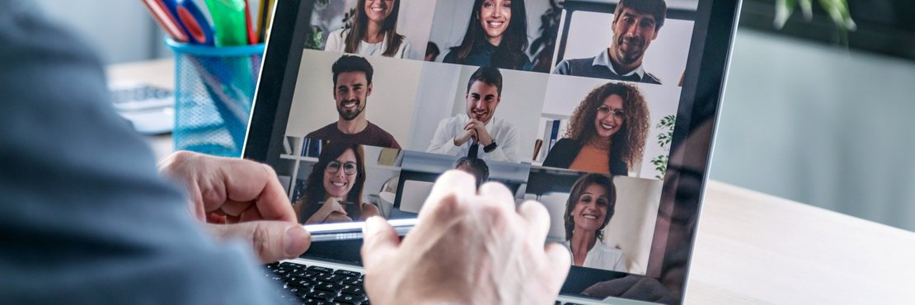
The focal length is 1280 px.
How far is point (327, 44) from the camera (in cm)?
102.6
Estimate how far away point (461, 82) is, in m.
0.99
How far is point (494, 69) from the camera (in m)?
0.99
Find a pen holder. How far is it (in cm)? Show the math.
Pixel: (213, 96)
Opposite edges: (206, 153), (219, 48)
Size in the image = √((219 − 206)² + (153 − 48)²) = 106 px
Physical size ≈ 9.8 cm
Depth = focal length × physical size / size in the image = 1280 × 9.8 / 106 = 118.3 cm
